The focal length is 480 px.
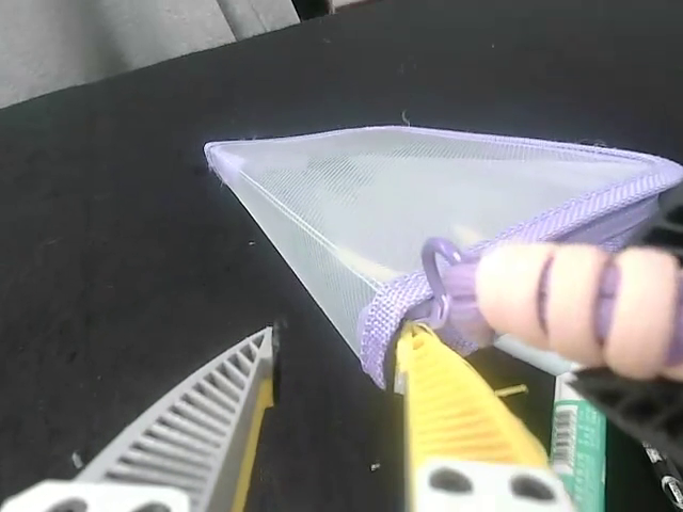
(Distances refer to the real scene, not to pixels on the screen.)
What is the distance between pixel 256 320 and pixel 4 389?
7.08 inches

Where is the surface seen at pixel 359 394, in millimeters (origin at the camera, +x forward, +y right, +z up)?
(257, 9, -73)

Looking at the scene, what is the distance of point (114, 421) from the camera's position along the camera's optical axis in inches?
11.21

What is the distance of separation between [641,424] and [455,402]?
0.108 ft

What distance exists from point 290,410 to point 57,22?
0.44 metres

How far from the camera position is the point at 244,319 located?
0.31 m

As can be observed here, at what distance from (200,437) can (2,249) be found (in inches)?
16.53

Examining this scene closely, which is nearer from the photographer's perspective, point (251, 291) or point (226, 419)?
point (226, 419)

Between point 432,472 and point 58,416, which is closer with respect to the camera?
point 432,472

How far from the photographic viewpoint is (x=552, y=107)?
0.36m

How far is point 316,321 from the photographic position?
0.961 feet

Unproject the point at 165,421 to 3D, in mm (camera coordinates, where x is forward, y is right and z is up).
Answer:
(93, -34, -32)

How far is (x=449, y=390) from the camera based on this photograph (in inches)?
3.93

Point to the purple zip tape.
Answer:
[555,219]

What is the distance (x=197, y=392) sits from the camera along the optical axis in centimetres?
10.4

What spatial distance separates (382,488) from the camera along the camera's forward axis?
22.4 cm

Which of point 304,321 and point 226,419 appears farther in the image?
point 304,321

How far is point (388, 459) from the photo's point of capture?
0.760 feet
